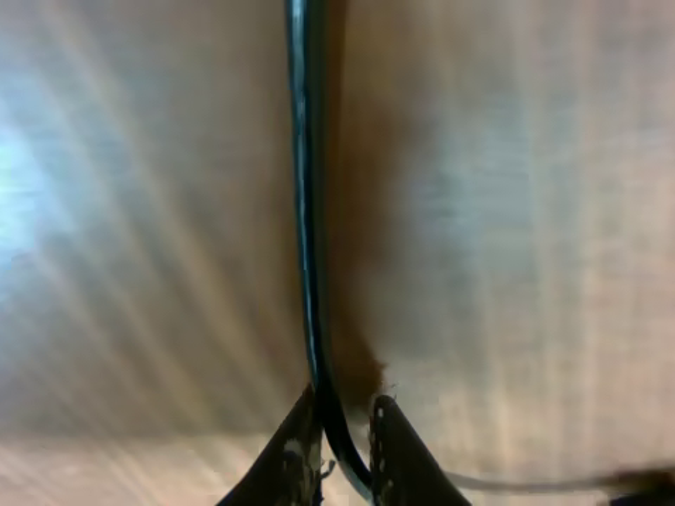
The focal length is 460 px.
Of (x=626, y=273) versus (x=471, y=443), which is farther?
(x=471, y=443)

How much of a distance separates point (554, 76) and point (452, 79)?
0.016 m

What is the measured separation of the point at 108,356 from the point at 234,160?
44mm

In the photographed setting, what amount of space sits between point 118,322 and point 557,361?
3.47 inches

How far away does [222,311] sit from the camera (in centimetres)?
8.0

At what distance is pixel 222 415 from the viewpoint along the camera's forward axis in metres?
0.093

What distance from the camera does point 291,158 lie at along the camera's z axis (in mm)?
67

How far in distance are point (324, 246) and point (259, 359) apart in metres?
0.027

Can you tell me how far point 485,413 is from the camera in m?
0.104

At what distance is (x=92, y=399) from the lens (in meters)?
0.087

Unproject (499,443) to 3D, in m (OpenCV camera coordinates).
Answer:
(0.040, 0.047, 0.110)

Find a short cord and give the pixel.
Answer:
(303,211)

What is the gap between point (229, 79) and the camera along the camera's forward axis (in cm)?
6.1

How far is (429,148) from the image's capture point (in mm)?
69

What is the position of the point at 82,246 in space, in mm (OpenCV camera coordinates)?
(-39, -1, 71)

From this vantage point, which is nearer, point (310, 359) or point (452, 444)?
point (310, 359)

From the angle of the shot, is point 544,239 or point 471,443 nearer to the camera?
point 544,239

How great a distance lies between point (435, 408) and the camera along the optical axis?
101 millimetres
